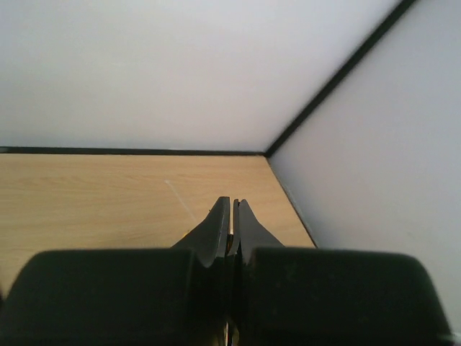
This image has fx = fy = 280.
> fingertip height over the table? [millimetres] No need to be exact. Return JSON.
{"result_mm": 495}
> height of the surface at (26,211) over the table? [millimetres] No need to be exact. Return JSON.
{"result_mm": 0}
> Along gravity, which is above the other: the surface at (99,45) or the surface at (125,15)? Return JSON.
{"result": "surface at (125,15)"}
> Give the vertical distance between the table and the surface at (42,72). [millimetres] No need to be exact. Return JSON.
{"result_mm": 199}
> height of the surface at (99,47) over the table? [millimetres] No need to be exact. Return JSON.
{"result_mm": 279}
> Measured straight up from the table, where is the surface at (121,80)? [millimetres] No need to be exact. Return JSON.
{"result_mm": 212}
